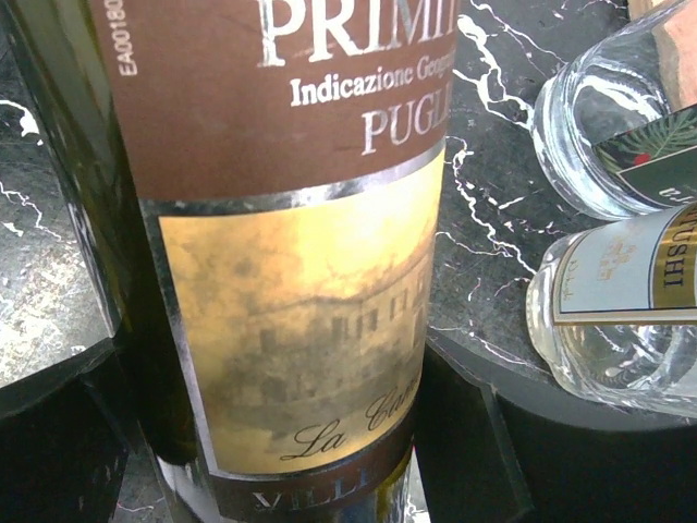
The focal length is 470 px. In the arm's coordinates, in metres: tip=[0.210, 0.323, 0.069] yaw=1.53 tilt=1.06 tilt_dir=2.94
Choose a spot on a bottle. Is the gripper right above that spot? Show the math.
Bottle: at (243, 117)
Going straight down, the gripper lands at: (277, 326)
Error right in the image ≈ -0.032 m
Error up in the image ≈ 0.022 m
Image right, in the arm's axes = (cos(yaw), sin(yaw)) = (cos(1.53), sin(1.53)) = (0.041, 0.999)
Image up, in the arm's axes = (-sin(yaw), cos(yaw)) = (-0.999, 0.041)
Move = error right × image right + error up × image up = -0.032 × (0.041, 0.999) + 0.022 × (-0.999, 0.041) = (-0.023, -0.031) m
Target = tip + move = (0.210, 0.323) + (-0.023, -0.031) = (0.187, 0.292) m
Distance to move = √((-0.023)² + (-0.031)²) = 0.039 m
Lined up (within 0.02 m)? 0.039 ≥ 0.02, so no
